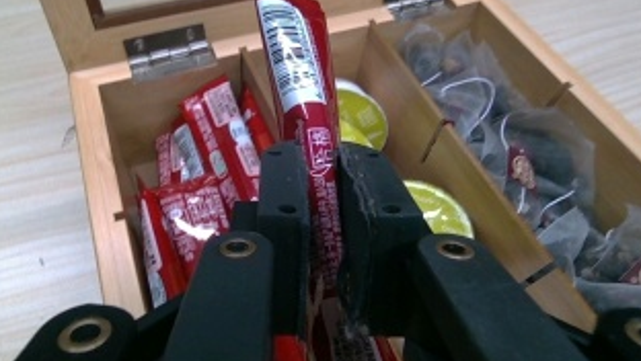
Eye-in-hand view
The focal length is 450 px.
The estimated depth of the spot at pixel (245, 158) from the camera is 0.181 m.
Relative to the camera, the spot at pixel (243, 269) sits at a depth of 0.067 m.
Measured from the camera, the spot at pixel (395, 189) is 0.087 m away.
In this image, the depth of the spot at pixel (101, 255) is roughly 0.147 m.
